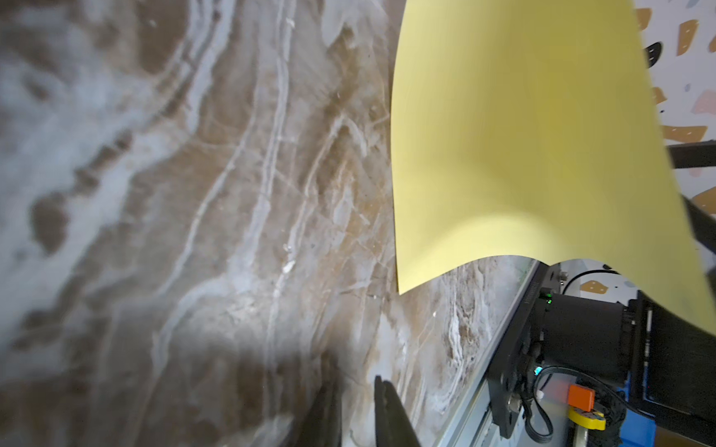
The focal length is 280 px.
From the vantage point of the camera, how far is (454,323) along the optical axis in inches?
6.34

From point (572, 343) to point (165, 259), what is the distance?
293mm

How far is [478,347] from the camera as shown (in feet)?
0.612

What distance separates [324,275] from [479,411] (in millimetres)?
176

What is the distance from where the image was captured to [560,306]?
0.242 metres

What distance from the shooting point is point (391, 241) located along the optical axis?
0.383 feet

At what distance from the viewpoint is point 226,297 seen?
2.78 inches

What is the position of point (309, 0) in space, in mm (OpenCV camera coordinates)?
(-15, -62, 87)

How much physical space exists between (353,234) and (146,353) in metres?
0.065

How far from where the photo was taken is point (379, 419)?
74 millimetres

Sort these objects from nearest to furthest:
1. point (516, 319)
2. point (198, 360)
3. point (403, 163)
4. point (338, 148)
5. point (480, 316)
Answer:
point (198, 360) → point (338, 148) → point (403, 163) → point (480, 316) → point (516, 319)

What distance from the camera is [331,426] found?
0.071m

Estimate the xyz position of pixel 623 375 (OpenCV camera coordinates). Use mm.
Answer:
(203, 109, 208)

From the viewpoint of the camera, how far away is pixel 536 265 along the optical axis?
277 millimetres

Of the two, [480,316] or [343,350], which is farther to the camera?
[480,316]

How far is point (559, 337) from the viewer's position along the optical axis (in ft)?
0.779

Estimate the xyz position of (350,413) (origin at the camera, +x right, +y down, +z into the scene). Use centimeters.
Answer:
(-0.3, 6.8, 10.3)

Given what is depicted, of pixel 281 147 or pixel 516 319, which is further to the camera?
pixel 516 319

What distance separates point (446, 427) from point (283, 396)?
4.83 inches

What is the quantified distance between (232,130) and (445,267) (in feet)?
0.369

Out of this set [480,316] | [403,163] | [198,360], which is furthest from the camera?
[480,316]

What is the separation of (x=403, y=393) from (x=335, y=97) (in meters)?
0.122

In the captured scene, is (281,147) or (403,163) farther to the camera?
(403,163)
